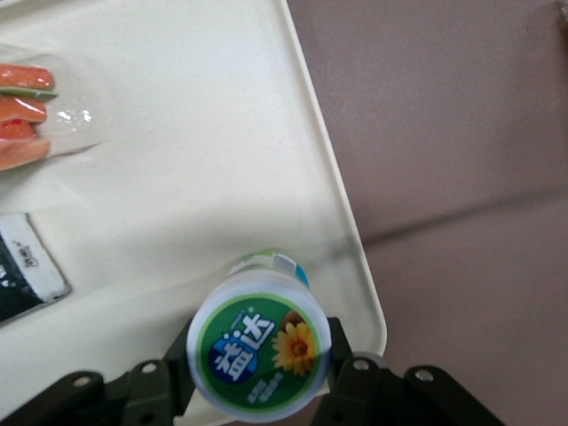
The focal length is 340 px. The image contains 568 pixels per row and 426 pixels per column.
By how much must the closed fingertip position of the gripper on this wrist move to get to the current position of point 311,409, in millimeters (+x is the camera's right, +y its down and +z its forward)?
(25, 73, 63)

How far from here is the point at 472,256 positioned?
20.8 cm

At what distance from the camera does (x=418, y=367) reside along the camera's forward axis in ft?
0.342

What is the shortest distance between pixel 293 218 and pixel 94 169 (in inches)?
4.74

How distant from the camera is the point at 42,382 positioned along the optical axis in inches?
8.49

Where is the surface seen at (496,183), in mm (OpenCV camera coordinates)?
(125, -18, 203)

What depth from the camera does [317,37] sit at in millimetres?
193

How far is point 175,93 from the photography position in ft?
0.638

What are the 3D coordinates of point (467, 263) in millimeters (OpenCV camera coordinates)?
(110, 30, 209)

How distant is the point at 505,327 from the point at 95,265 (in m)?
0.257

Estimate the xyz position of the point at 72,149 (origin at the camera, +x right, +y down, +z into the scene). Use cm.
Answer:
(-12.6, -3.7, 19.8)

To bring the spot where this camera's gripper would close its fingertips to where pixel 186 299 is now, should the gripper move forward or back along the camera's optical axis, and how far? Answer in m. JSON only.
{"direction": "forward", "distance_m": 0.054}

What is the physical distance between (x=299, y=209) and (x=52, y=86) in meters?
0.157

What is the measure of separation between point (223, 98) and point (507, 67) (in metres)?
0.165

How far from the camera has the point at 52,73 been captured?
19.2cm

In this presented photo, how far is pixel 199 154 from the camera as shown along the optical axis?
7.83 inches

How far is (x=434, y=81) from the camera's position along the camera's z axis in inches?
7.73

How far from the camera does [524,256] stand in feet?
0.683

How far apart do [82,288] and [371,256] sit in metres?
0.178

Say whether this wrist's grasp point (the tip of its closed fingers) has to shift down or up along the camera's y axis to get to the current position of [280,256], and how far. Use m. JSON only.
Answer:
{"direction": "up", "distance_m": 0.028}

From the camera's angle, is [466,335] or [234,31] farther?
[466,335]

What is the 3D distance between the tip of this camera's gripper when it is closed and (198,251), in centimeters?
7.4

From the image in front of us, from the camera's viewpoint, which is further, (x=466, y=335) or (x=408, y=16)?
(x=466, y=335)

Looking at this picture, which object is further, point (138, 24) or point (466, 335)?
point (466, 335)

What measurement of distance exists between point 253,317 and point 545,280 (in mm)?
191
